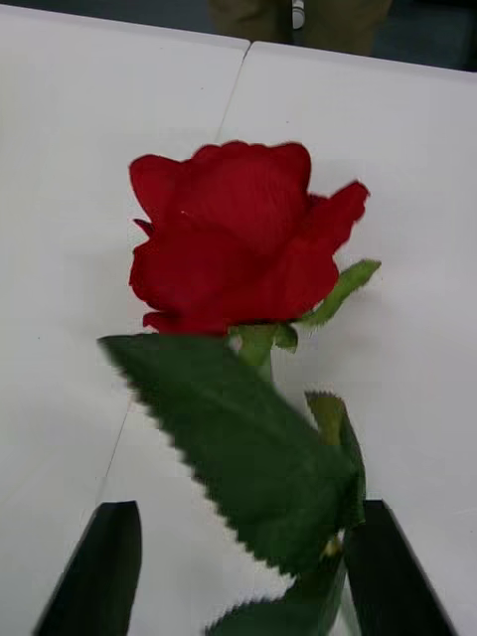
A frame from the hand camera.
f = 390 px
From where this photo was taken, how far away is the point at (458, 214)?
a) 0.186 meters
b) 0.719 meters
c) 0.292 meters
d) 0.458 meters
a
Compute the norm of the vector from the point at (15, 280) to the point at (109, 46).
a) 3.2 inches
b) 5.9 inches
b
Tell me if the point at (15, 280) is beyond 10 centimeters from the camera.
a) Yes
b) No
a
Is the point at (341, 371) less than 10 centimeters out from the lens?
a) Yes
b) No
b
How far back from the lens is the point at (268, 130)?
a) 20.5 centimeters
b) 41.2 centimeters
a
